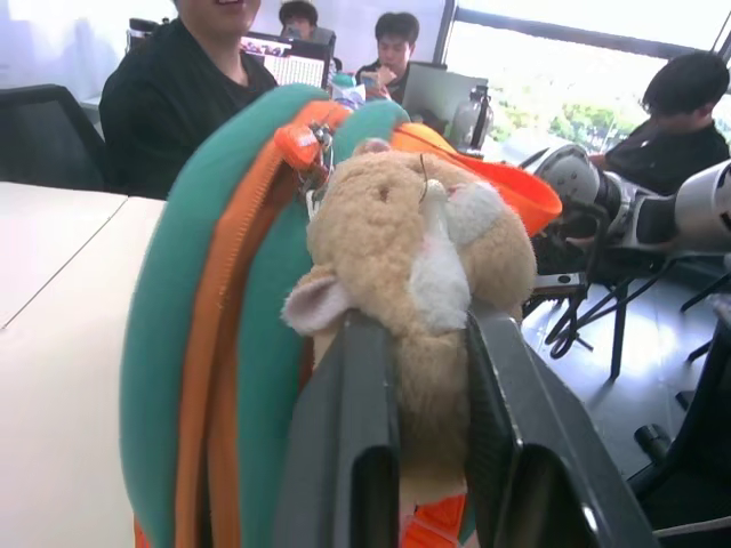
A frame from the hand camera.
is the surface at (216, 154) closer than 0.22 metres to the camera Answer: Yes.
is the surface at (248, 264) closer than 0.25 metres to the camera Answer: Yes.
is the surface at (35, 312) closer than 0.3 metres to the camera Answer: No.
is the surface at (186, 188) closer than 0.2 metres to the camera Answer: Yes.
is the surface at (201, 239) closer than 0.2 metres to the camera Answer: Yes.
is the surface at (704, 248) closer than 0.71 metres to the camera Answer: Yes.
